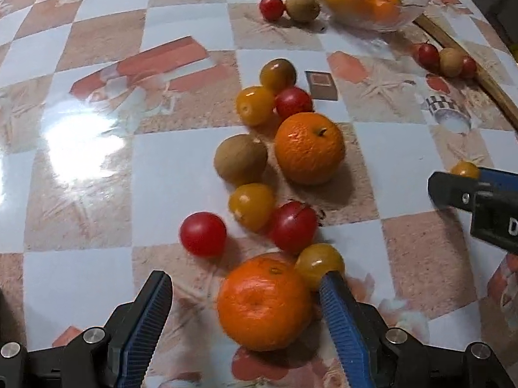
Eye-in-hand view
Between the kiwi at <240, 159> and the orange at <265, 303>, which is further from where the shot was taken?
In terms of distance to the camera, between the orange at <265, 303> and the kiwi at <240, 159> the larger belongs to the kiwi.

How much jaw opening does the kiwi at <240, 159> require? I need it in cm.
The kiwi at <240, 159> has a width of 2.5 cm.

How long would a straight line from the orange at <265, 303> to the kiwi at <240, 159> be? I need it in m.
The orange at <265, 303> and the kiwi at <240, 159> sit about 0.065 m from each other.

